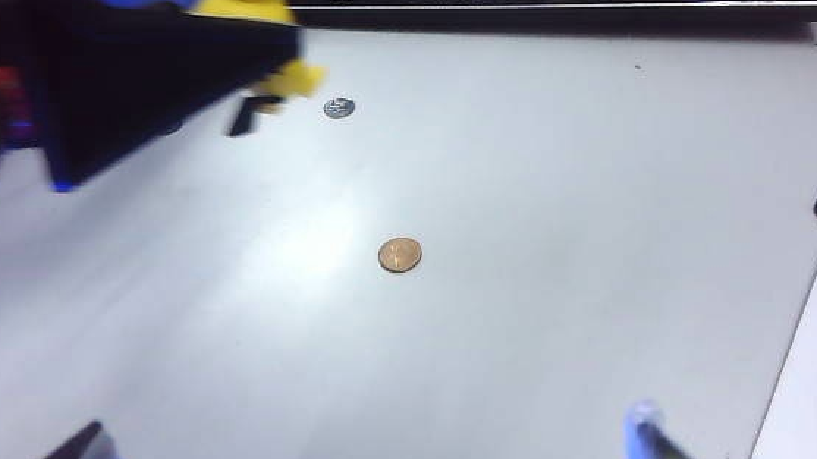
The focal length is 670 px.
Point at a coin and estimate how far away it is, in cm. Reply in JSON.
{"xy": [398, 255], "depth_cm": 30.6}
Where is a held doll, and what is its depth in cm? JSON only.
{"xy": [250, 3], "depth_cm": 21.7}
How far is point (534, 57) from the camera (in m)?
0.411
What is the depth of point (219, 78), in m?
0.210
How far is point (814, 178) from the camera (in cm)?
31.2
